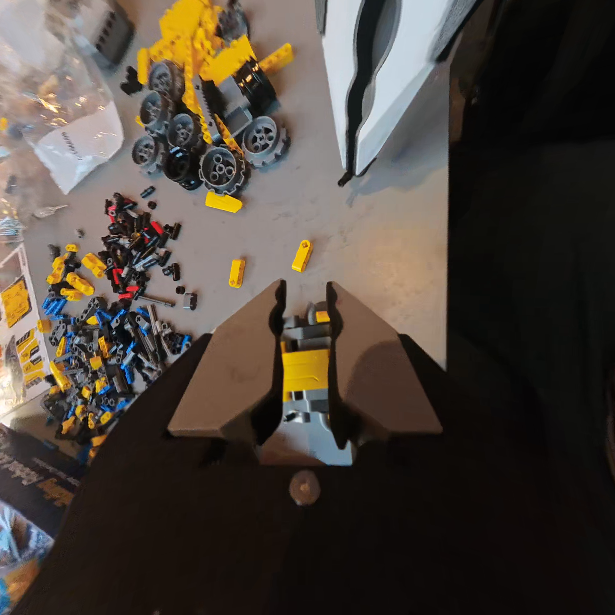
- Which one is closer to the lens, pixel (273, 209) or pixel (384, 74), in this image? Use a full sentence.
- Checking pixel (273, 209) against pixel (384, 74), the one with less depth is pixel (384, 74).
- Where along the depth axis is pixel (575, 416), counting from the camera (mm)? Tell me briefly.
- The picture puts pixel (575, 416) at a depth of 230 mm.
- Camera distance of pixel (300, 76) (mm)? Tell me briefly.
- The range from the camera to pixel (300, 76) is 210 mm.
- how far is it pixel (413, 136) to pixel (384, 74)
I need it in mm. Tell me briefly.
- distance from pixel (413, 136) to pixel (384, 74) is roughly 65 mm
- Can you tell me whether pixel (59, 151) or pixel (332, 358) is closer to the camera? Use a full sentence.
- Between pixel (59, 151) and pixel (332, 358), the one more in the foreground is pixel (332, 358).
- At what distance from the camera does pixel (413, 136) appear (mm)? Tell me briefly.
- Pixel (413, 136) has a depth from the camera of 178 mm.
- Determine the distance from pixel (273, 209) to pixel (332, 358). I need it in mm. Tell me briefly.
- The straight-line distance between pixel (273, 209) and pixel (332, 358) is 163 mm.
